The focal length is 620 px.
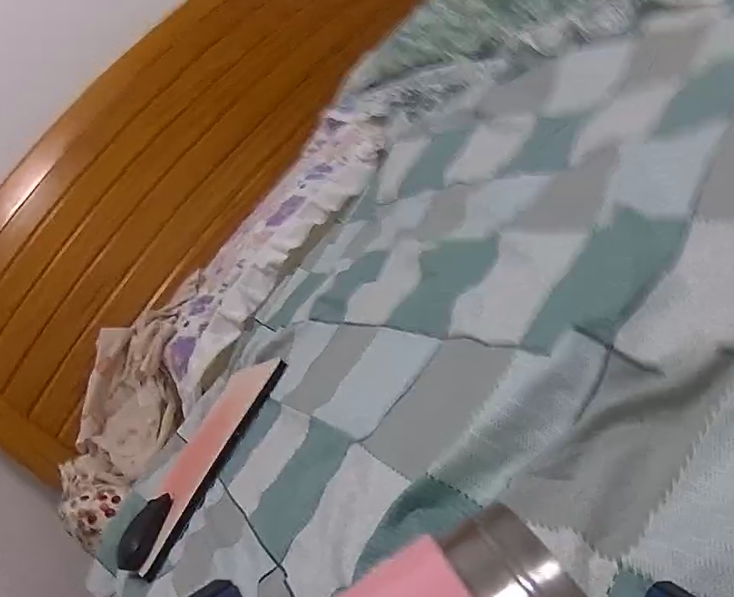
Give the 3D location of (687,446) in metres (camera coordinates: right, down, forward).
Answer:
(0.123, 0.053, 0.212)

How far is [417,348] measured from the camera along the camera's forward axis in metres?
0.465

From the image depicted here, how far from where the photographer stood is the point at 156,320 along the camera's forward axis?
98.6 cm

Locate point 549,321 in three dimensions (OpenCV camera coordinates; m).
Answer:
(0.107, 0.012, 0.357)

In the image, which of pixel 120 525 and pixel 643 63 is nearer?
pixel 643 63

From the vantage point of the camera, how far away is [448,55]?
992mm

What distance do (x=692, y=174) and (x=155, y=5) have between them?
1.501 m

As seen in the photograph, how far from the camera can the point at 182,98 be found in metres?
1.362

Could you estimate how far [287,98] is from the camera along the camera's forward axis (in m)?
1.452

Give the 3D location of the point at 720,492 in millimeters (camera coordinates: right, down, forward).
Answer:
(125, 64, 187)

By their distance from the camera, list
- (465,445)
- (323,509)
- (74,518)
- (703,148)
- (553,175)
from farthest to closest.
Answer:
1. (74,518)
2. (553,175)
3. (323,509)
4. (703,148)
5. (465,445)

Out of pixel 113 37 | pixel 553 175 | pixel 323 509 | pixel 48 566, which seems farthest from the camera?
pixel 113 37

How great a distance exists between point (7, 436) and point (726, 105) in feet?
4.295

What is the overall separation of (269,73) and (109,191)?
471 millimetres

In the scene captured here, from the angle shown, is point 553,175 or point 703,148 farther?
point 553,175

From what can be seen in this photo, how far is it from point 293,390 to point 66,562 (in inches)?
40.50

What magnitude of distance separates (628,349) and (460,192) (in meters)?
0.379

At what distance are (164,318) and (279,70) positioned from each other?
75.9 cm

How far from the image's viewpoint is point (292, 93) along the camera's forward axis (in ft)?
4.787

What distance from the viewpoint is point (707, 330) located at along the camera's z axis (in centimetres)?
24.7

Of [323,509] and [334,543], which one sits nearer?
[334,543]

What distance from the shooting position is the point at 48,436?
1147 mm

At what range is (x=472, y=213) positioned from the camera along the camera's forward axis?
1.864 ft
